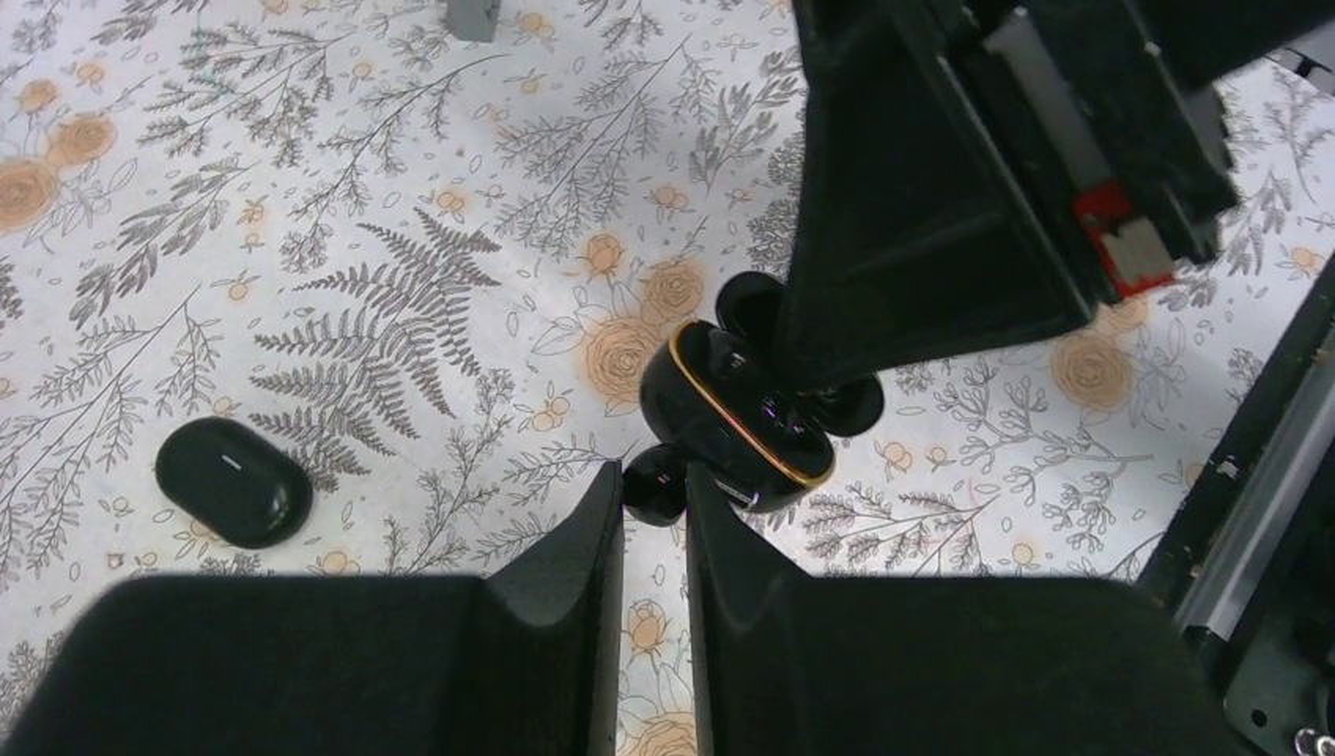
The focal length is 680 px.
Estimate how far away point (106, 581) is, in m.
0.28
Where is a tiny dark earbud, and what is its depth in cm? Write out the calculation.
Pixel: (655, 471)
Endpoints: (654, 446), (654, 525)
Span in pixels = 525 − 446 = 79 px
True span ≈ 1.7 cm
Distance from the camera = focal length × true span / span in pixels = 680 × 1.7 / 79 = 14.6 cm
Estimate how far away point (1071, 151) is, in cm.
10.3
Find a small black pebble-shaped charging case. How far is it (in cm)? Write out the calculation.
Pixel: (229, 479)
Endpoints: (171, 435), (297, 528)
Span in pixels = √((297 − 171)² + (528 − 435)²) = 157 px
True span ≈ 6.5 cm
Distance from the camera = focal length × true span / span in pixels = 680 × 6.5 / 157 = 28.2 cm
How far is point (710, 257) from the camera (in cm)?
33.2
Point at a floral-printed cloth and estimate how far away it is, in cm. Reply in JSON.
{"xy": [369, 229], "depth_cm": 33.0}
